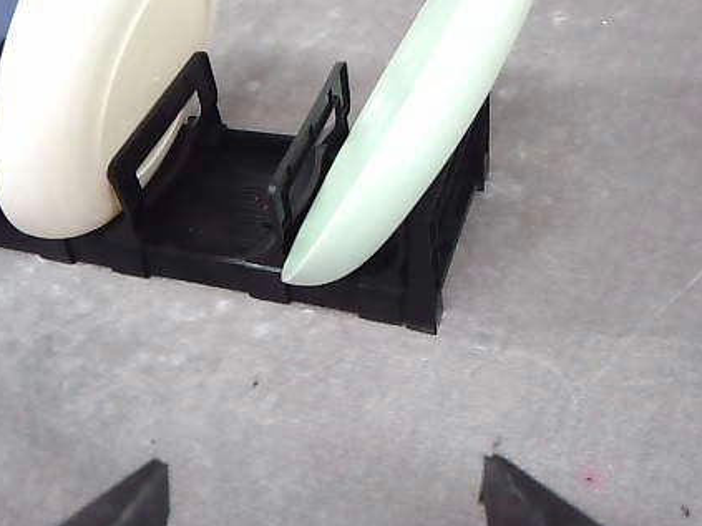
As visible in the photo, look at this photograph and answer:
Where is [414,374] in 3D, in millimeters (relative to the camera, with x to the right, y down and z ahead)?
(30, 53, 353)

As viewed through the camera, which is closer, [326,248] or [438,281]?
[326,248]

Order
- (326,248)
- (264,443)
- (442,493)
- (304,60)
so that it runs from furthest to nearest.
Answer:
(304,60) → (264,443) → (442,493) → (326,248)

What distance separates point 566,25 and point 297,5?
8.02 inches

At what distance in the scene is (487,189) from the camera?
430 millimetres

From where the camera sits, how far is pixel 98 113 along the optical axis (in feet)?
1.095

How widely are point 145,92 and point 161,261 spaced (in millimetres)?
90

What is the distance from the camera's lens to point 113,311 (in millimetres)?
404

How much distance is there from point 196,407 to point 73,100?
0.149 meters

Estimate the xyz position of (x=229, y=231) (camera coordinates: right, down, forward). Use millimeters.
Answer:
(-69, -18, 428)

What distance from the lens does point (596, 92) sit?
1.558 feet

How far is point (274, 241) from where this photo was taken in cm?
37.5

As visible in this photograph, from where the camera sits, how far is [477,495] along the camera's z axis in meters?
0.309

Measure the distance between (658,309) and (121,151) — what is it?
0.269 meters

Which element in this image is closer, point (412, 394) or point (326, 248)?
point (326, 248)

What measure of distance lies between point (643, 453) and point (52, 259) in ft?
1.086

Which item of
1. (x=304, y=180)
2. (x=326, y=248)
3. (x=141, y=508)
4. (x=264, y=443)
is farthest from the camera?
(x=304, y=180)

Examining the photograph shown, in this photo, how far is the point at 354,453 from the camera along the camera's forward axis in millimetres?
329

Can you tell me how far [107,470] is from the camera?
1.109ft

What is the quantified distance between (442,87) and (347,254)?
74mm

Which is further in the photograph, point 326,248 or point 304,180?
point 304,180

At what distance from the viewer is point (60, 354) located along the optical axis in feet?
1.271

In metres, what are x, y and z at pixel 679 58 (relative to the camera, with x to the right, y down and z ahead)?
(0.204, -0.127, 0.486)
